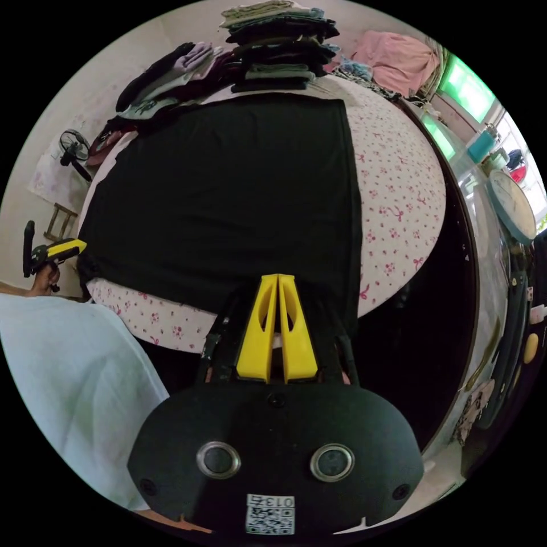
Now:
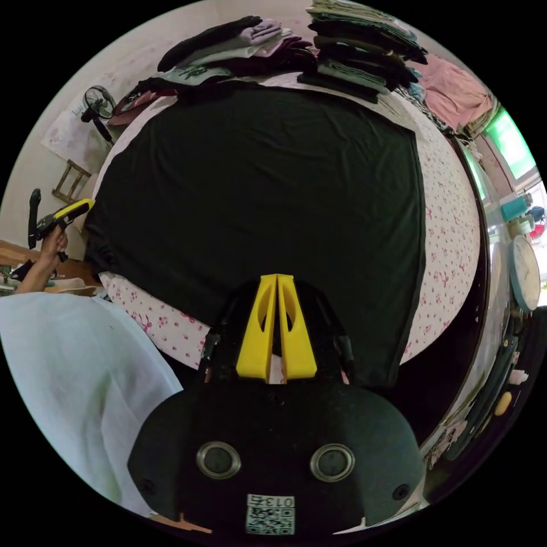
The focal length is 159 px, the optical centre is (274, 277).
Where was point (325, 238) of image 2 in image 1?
[239, 202]
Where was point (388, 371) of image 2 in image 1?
[345, 322]
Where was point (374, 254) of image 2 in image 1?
[290, 202]
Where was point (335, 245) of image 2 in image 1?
[249, 205]
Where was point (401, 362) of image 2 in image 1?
[363, 312]
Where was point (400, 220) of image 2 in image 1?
[321, 169]
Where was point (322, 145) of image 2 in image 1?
[241, 136]
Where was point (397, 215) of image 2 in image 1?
[317, 165]
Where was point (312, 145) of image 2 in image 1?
[232, 139]
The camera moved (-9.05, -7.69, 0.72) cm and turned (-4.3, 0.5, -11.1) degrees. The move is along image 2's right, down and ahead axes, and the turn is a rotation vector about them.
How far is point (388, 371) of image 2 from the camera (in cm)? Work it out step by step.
In image 1: (345, 322)
Lens distortion: too large to triangulate
Depth by eye ≈ 16.3 cm
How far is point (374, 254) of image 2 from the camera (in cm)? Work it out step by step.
In image 1: (290, 202)
Lens distortion: too large to triangulate
Depth by eye ≈ 18.3 cm
